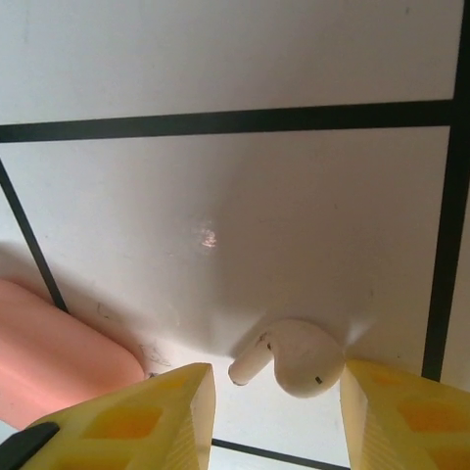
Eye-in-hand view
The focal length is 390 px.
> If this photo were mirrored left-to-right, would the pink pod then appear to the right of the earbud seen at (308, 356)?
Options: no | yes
yes
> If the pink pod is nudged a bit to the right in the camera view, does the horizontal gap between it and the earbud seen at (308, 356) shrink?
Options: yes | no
yes
